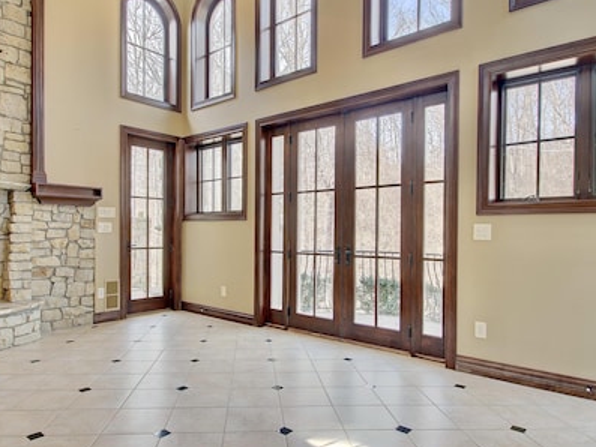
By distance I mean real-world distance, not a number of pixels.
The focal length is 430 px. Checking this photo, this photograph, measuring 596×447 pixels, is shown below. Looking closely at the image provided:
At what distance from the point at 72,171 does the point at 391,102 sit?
382 cm

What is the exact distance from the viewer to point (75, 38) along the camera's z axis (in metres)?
5.15

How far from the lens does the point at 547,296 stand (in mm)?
3405

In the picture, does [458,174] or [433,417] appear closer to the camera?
[433,417]

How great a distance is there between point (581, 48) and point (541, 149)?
746mm

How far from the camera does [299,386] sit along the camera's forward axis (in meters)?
3.34

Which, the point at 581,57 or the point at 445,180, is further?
the point at 445,180

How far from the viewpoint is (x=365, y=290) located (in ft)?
15.0

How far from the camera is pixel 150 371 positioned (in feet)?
11.7

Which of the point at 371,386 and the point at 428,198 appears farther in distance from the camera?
the point at 428,198

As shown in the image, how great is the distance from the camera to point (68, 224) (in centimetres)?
504

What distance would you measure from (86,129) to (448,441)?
5093 millimetres

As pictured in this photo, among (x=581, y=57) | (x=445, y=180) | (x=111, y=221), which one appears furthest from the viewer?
(x=111, y=221)

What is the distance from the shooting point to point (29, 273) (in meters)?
4.68

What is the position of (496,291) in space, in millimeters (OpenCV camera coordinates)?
(1633, 575, 3633)

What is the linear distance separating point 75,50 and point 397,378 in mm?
5203

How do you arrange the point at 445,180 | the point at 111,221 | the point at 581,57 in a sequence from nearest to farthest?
the point at 581,57
the point at 445,180
the point at 111,221

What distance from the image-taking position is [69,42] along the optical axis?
510 cm

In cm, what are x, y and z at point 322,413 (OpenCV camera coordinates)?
(15, 129, 285)

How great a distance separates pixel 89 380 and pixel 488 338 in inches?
131

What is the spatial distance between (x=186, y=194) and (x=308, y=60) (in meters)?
2.62

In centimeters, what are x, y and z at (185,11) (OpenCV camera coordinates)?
(-168, -313, 628)

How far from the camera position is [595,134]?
11.0 ft
